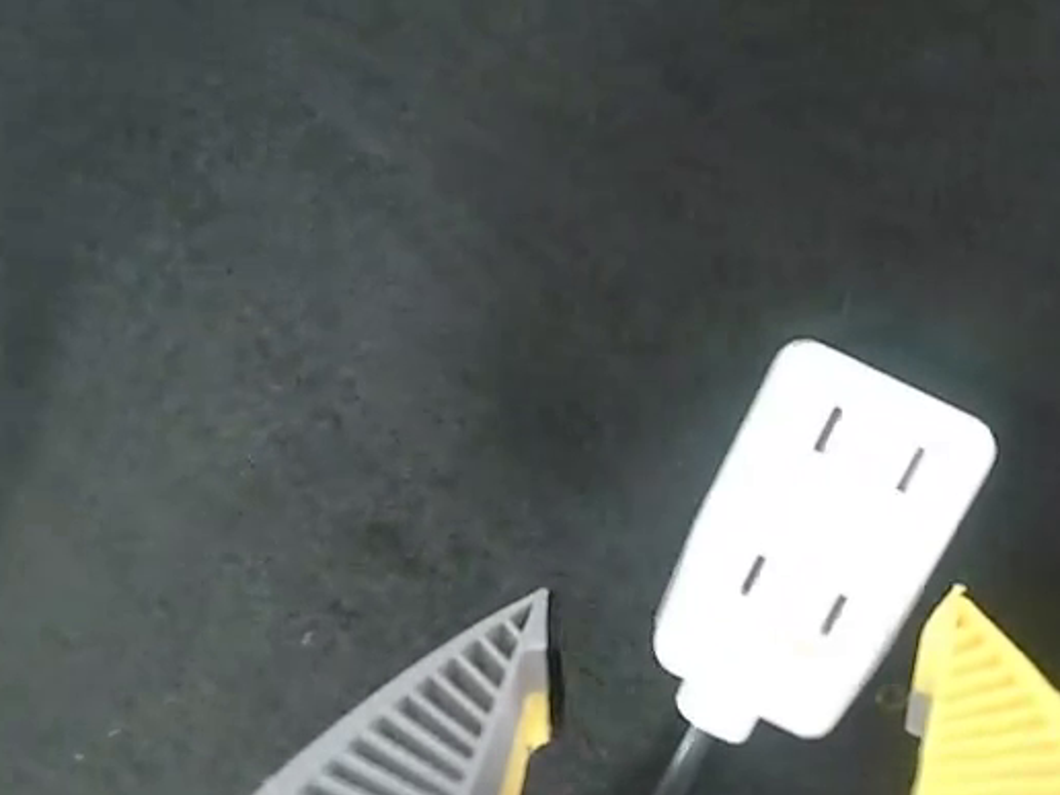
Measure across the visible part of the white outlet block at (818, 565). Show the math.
Actual span ~ 3.2 cm
Opposite edges: (700, 506), (911, 612)
Apparent span = sqrt((911 - 700)**2 + (612 - 506)**2) = 236 px
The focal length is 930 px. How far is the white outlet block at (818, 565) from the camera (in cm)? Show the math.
Depth = focal length * actual span / apparent span = 930 * 3.2 / 236 = 12.6 cm
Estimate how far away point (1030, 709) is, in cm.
10.0
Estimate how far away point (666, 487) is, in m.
0.141
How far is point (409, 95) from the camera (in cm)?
13.6
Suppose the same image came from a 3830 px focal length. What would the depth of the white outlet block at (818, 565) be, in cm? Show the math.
Depth = focal length * actual span / apparent span = 3830 * 3.2 / 236 = 51.9 cm
